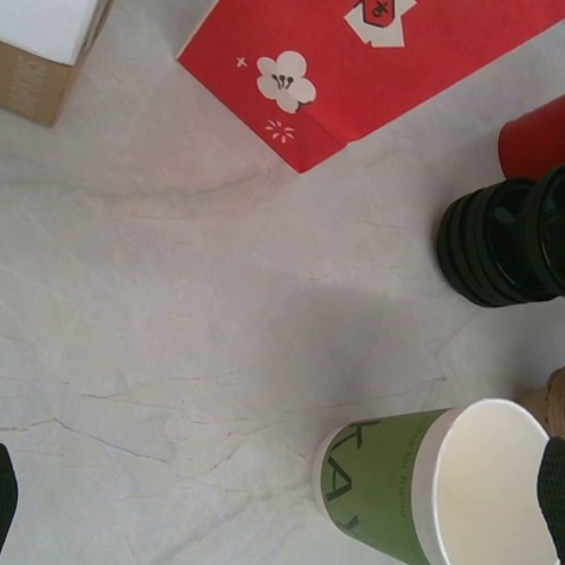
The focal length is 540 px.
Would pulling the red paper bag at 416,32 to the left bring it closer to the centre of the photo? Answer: Yes.
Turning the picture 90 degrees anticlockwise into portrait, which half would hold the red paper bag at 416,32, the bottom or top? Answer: Top.
